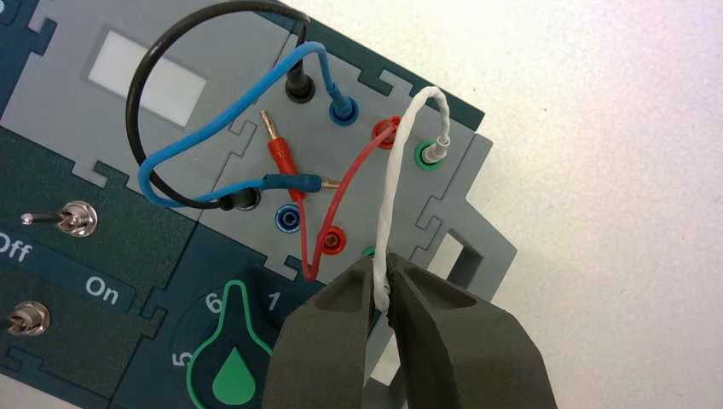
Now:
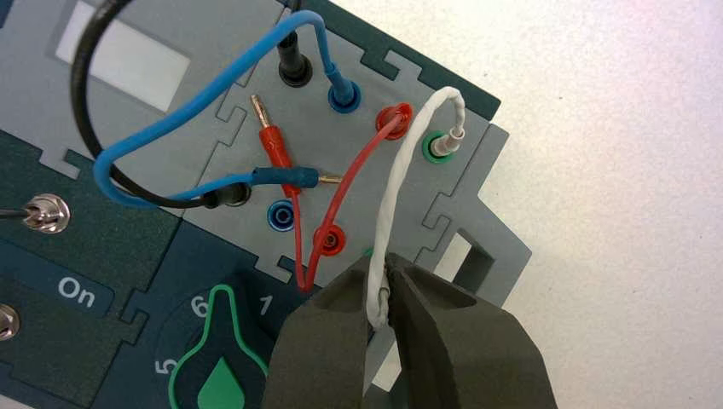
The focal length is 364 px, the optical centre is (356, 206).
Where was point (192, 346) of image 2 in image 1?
[206, 339]
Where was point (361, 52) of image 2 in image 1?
[358, 71]
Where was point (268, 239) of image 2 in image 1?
[275, 239]
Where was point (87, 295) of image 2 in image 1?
[111, 293]
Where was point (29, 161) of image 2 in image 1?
[63, 172]
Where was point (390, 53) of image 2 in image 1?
[384, 72]
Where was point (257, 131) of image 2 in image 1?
[266, 143]
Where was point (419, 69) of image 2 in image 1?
[411, 86]
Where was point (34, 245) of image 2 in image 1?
[65, 247]
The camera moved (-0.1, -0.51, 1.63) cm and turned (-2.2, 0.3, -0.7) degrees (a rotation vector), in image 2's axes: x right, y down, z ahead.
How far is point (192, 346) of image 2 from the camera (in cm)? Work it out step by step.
Same point in image 1: (206, 339)
Lens distortion: small
Corrected for the turn = (206, 339) rotated by (2.2, -0.3, 0.7) degrees = (204, 322)
Disparity in y = 322 - 346 = -24 px
Pixels from centre = 322 - 206 = 116 px
Depth = (focal length * move down - pixels from centre * move ahead) / disparity = (364 * (-0.51) - 116 * 1.63) / (-24) = (-185.64 - 189.08) / (-24) = -374.72 / (-24) = 15.6 cm
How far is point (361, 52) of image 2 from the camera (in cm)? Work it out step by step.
Same point in image 1: (358, 71)
Lens distortion: small
Corrected for the turn = (358, 71) rotated by (2.2, -0.3, 0.7) degrees = (358, 55)
Disparity in x = 358 - 361 = -3 px, too small to triangulate
Depth by eye ~ 14.9 cm
